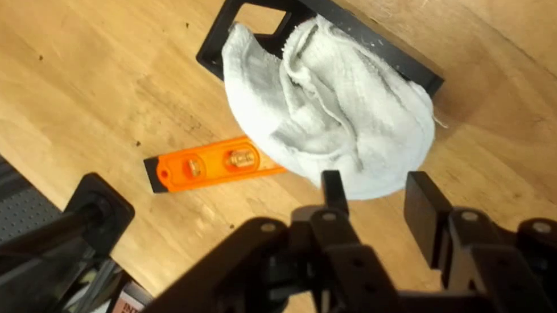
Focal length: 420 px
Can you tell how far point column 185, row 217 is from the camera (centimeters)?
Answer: It's 47 centimeters away.
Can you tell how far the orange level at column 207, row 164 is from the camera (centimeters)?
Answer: It's 42 centimeters away.
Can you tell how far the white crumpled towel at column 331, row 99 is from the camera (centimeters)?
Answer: It's 25 centimeters away.
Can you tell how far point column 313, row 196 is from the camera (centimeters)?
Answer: It's 41 centimeters away.
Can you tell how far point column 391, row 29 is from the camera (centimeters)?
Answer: It's 35 centimeters away.
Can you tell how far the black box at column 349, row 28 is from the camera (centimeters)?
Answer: It's 23 centimeters away.
